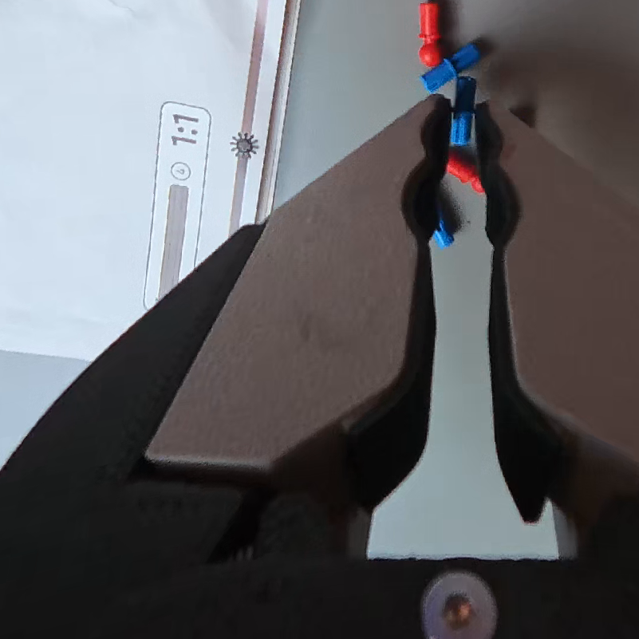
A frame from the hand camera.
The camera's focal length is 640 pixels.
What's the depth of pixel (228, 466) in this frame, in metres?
0.073 metres

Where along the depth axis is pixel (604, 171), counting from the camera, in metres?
0.154 metres

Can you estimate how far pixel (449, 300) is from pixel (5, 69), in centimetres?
11.9 centimetres

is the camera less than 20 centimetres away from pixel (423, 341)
Yes

